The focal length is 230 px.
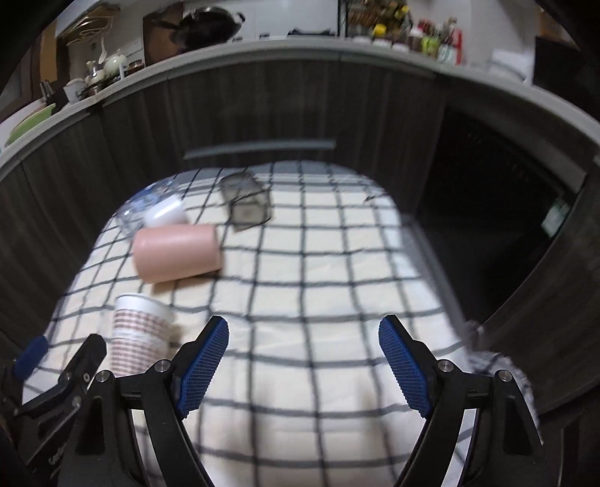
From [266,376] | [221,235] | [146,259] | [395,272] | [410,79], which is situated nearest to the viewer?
[266,376]

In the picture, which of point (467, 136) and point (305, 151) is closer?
point (467, 136)

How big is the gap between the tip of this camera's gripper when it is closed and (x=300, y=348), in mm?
104

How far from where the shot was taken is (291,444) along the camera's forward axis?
0.151 m

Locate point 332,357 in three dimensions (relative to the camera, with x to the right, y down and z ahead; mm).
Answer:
(28, 98, 211)

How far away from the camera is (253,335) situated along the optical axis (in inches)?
8.92

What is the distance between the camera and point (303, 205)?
0.386 metres

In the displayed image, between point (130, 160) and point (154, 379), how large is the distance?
106.9 cm

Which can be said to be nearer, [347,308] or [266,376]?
[266,376]

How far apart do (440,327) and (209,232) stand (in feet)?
0.958

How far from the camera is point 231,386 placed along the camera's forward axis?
0.187 m

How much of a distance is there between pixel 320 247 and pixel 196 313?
182 mm

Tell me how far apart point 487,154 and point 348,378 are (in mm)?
683

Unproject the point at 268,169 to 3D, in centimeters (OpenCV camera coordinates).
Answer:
(-7.9, -19.8, 48.8)

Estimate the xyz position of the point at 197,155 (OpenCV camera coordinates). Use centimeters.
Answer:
(-41.3, -39.7, 76.6)

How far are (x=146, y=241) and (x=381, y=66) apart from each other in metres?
0.827

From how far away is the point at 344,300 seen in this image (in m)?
0.257

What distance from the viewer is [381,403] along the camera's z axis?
0.574 feet

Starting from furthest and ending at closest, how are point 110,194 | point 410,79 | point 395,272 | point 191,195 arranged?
point 110,194 → point 410,79 → point 191,195 → point 395,272

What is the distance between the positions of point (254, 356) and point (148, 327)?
0.107 m

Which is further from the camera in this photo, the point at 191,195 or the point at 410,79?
the point at 410,79

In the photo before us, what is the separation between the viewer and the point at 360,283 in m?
0.274

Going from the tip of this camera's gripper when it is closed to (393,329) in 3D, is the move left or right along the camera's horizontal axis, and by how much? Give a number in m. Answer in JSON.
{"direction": "right", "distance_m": 0.040}

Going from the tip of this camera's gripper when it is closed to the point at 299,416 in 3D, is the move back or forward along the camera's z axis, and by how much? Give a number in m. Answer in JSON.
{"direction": "forward", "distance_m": 0.041}

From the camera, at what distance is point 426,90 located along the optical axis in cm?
58.3

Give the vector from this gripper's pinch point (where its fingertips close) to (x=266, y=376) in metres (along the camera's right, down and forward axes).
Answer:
(-0.037, 0.076, 0.068)

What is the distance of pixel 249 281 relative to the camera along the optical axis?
0.912 ft
